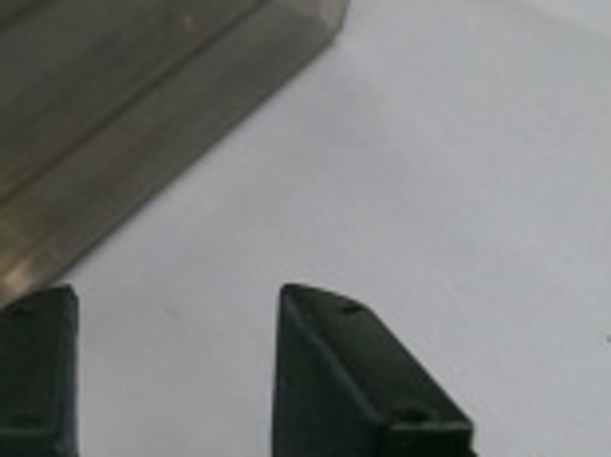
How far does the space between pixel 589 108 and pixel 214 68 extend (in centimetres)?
10.1

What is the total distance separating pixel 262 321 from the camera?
177 millimetres

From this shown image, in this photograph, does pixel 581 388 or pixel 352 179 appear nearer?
pixel 581 388

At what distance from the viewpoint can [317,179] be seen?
205 mm

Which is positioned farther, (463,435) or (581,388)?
(581,388)

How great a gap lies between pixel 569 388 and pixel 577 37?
113mm

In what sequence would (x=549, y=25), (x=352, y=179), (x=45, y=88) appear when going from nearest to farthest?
1. (x=45, y=88)
2. (x=352, y=179)
3. (x=549, y=25)

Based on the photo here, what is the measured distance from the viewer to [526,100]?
235 millimetres

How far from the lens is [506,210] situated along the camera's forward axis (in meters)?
0.208

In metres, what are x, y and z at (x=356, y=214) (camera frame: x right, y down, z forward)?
(0.010, -0.003, 0.200)

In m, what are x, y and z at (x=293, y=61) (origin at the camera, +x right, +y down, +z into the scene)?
(-0.004, -0.041, 0.220)

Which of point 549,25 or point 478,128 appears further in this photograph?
point 549,25

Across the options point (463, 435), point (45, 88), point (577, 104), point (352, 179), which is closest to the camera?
point (463, 435)

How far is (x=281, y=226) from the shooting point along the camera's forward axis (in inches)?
7.62

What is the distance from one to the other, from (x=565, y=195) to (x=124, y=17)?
0.114 m

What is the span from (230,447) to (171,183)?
67 millimetres

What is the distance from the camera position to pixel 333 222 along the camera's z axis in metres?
0.197

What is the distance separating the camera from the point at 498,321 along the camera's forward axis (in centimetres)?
18.7

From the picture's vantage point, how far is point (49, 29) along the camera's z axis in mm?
132

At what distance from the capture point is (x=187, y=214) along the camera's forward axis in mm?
191

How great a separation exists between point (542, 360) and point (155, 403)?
0.254 ft

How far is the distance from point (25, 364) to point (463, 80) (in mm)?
176

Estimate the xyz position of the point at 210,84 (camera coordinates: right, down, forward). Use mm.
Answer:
(-21, -31, 189)
